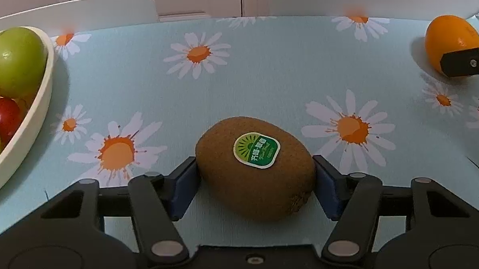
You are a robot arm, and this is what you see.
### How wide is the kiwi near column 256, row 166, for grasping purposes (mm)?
About 59 millimetres

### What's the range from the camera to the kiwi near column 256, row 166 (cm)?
About 12.9 centimetres

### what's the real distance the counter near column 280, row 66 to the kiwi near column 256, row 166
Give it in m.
About 0.112 metres

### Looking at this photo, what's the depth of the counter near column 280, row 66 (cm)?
About 22.7 centimetres

